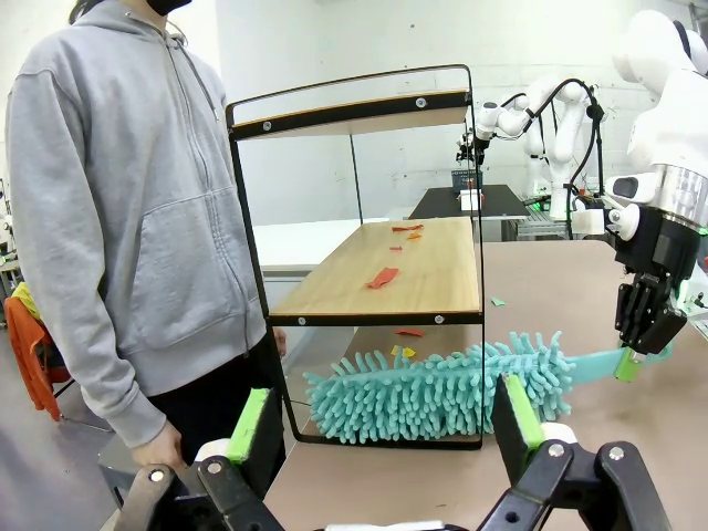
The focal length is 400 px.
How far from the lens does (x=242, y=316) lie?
61.2cm

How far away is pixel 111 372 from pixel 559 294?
0.747m

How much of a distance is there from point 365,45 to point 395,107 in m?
3.457

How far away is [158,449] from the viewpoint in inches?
17.22

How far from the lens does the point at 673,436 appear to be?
312mm

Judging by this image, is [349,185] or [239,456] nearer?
[239,456]

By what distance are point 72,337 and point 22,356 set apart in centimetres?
191.8

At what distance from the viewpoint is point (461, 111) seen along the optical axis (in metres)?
0.289

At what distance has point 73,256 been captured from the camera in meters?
0.364

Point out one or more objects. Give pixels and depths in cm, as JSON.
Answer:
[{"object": "teal duster", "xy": [443, 387], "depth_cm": 36.9}]

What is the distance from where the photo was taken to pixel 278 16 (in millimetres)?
2386

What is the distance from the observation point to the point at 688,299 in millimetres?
742

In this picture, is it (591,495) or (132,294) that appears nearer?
(591,495)

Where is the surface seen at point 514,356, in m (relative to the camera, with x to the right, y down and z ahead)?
(0.167, 0.088, 0.389)

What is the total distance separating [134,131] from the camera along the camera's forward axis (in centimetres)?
42.5

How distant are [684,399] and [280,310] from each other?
1.634ft

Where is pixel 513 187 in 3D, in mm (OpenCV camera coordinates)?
(1378, -731, 3230)

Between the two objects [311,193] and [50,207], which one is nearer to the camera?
[50,207]
